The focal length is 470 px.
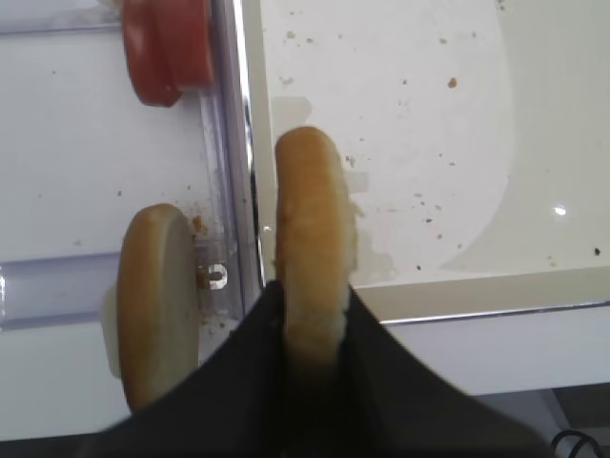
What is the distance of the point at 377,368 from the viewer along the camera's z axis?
0.249ft

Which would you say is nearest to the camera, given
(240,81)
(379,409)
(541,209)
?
(379,409)

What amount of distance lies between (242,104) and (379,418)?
18.6 centimetres

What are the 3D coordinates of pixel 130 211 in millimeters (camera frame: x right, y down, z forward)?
(-88, 2, 234)

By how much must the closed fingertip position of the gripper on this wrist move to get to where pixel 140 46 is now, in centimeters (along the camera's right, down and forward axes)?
(-5.9, -8.4, 4.2)

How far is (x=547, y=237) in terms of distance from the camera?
0.814 feet

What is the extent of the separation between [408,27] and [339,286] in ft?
0.567

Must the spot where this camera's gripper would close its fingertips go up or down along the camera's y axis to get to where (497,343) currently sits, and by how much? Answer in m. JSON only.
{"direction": "down", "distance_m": 0.047}

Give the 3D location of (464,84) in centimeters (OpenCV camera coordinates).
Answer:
(7.8, -6.0, 23.1)

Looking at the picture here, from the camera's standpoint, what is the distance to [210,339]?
250 millimetres

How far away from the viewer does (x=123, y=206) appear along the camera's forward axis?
23.3cm

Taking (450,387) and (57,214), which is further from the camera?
(57,214)

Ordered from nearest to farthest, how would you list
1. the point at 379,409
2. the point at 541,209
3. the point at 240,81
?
the point at 379,409 → the point at 240,81 → the point at 541,209

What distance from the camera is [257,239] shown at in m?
0.239

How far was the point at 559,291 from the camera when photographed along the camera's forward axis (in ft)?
0.789

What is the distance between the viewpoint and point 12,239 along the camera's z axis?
0.232m

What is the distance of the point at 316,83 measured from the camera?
22.6cm

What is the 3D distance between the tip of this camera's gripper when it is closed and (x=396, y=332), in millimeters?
149

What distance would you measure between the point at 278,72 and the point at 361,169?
0.205ft

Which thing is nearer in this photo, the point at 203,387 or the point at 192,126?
the point at 203,387

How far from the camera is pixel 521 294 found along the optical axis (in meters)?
0.240

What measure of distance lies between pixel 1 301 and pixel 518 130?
0.900ft

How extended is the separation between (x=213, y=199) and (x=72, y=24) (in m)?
0.102

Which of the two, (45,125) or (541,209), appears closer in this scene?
(45,125)

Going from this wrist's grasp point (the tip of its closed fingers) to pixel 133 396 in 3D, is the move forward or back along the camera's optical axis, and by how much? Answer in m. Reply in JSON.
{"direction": "forward", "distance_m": 0.035}

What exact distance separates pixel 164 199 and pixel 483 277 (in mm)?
171

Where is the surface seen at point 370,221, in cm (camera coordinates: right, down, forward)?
(3.3, 0.7, 24.1)
